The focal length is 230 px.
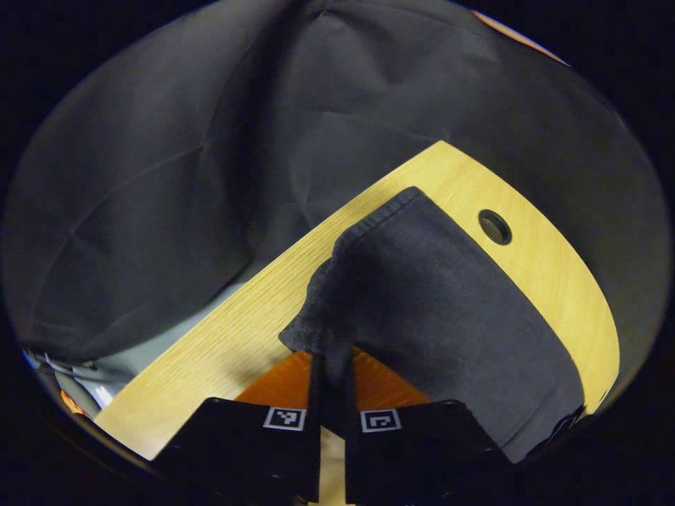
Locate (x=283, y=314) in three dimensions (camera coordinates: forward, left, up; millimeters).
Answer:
(144, 37, -47)

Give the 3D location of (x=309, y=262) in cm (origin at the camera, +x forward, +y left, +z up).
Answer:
(16.6, 2.1, -0.8)

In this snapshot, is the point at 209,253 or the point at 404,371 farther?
the point at 209,253

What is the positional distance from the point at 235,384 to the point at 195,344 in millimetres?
44

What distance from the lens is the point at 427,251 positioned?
0.17 m

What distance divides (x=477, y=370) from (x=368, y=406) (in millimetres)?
115

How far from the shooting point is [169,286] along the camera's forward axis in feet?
1.76

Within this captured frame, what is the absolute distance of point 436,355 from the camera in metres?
0.13

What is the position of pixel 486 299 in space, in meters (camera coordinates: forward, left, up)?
(0.156, -0.126, -0.043)

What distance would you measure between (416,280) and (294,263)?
3.67 inches

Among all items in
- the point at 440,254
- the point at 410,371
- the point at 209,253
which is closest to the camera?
the point at 410,371

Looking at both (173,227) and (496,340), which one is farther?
(173,227)

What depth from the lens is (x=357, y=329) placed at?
0.464 feet

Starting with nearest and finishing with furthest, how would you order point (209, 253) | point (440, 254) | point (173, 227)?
point (440, 254), point (173, 227), point (209, 253)

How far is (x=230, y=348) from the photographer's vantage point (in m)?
0.13

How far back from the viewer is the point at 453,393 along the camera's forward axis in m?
0.12

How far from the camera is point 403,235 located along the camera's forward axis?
18.0cm

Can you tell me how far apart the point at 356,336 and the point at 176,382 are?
14.3 centimetres

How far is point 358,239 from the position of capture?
0.569 feet

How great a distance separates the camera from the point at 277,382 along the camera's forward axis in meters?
0.09

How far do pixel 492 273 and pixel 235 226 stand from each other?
2.001 feet

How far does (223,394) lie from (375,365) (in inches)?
4.18

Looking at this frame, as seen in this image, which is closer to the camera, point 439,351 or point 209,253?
point 439,351
